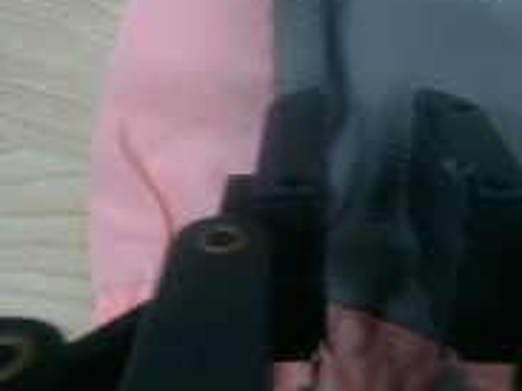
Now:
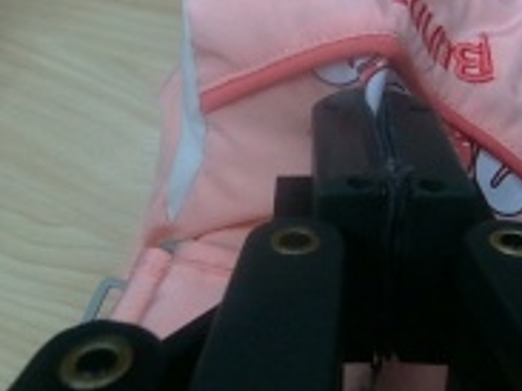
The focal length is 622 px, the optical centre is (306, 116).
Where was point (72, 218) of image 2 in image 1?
[20, 136]
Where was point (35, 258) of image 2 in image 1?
out of view
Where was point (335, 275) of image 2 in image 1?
on the gripper
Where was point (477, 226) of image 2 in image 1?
on the gripper
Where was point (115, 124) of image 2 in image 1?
out of view
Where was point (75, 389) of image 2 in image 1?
on the gripper
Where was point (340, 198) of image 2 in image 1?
on the gripper
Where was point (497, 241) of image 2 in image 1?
on the gripper
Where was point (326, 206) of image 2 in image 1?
on the gripper
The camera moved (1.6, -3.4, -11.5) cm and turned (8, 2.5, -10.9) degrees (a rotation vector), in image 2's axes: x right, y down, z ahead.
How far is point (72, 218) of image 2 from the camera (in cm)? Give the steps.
Match in image 1: (20, 136)
Lens distortion: small
Without the rotation = (20, 136) rotated by (-8, -2.5, 10.9) degrees = (-23, 166)
Disparity in x = -23 − 72 = -95 px
Pixels from centre = -23 − 306 = -329 px
Depth = (focal length × move right − pixels from centre × move ahead) ÷ disparity = (622 × 1.6 − (-329) × (-11.5)) ÷ (-95) = (995.2 − 3783.5) ÷ (-95) = -2788.3 ÷ (-95) = 29.4 cm
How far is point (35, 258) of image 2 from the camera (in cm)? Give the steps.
Match in image 1: out of view, so can't triangulate
Estimated depth ≈ 28.0 cm
